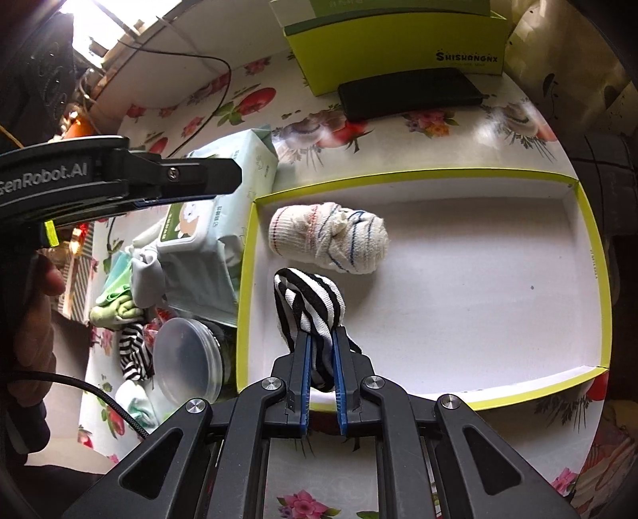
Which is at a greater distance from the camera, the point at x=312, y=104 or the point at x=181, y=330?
The point at x=312, y=104 is further.
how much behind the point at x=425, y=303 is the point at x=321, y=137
The point at x=321, y=137 is 74 millimeters farther back.
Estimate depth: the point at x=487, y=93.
181 millimeters, roughly.
